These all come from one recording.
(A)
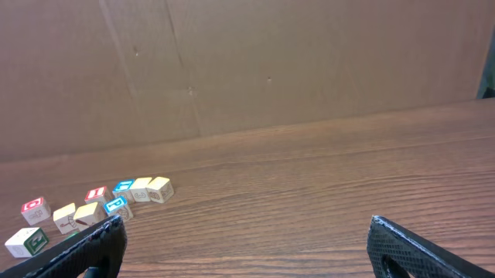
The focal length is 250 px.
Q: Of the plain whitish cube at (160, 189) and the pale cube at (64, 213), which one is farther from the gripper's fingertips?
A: the pale cube
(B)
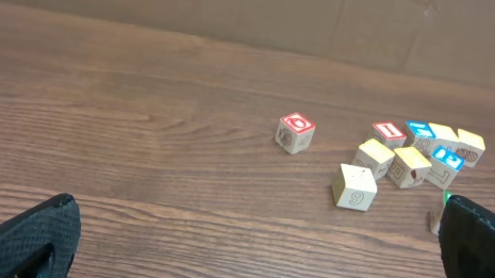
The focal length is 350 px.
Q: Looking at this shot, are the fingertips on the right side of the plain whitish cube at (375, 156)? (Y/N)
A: N
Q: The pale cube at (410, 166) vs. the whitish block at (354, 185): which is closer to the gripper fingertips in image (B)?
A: the whitish block
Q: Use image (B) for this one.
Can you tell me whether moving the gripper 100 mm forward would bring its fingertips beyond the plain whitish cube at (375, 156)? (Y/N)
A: N
